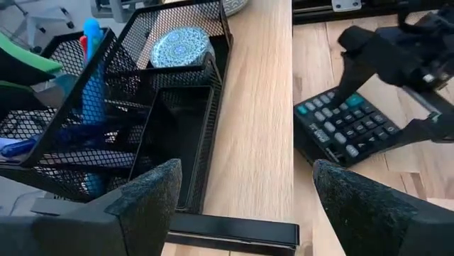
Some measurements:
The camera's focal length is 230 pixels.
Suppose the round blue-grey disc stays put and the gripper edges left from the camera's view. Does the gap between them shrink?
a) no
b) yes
b)
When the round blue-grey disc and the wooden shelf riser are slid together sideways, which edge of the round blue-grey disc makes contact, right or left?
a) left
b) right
b)
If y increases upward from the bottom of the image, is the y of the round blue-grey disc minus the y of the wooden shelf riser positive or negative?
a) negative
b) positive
b)
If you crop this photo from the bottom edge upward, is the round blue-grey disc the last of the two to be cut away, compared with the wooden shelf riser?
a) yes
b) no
a)
